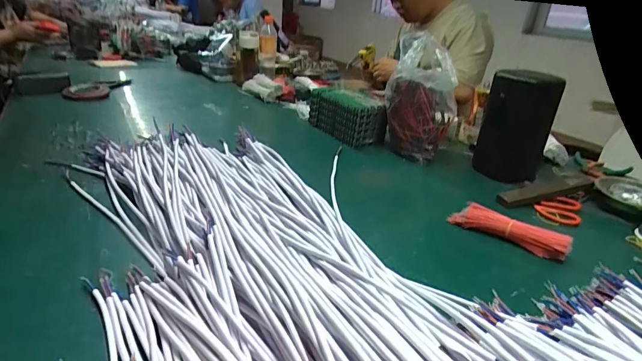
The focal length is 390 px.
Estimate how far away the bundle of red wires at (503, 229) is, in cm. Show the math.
Opposite edges: (452, 213), (568, 253)
Real span ≈ 19.3 cm
Span in pixels = √((568 − 452)² + (253 − 213)²) = 123 px
Distance from the camera = focal length × real span ÷ span in pixels = 390 × 19.3 ÷ 123 = 61.2 cm
